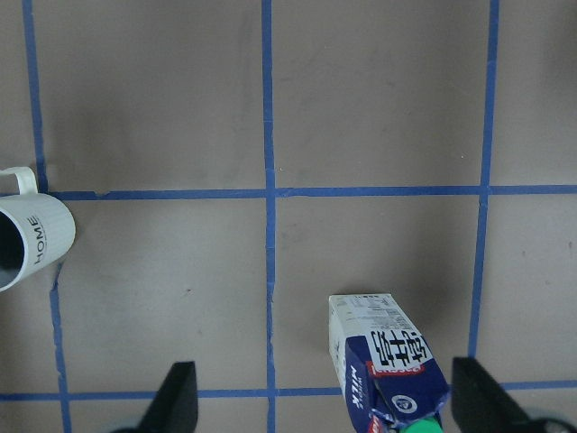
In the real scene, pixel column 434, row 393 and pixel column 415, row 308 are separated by 18.0 cm, point to point.
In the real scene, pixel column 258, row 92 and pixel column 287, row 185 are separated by 10.3 cm, point to point.
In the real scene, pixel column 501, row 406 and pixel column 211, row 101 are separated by 39.8 cm, point to point.
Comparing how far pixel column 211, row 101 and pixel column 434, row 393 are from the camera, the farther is pixel column 211, row 101.
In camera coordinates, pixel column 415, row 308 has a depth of 48.6 cm.
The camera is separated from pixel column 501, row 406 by 11.2 cm.
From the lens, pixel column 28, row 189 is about 44.3 cm away.
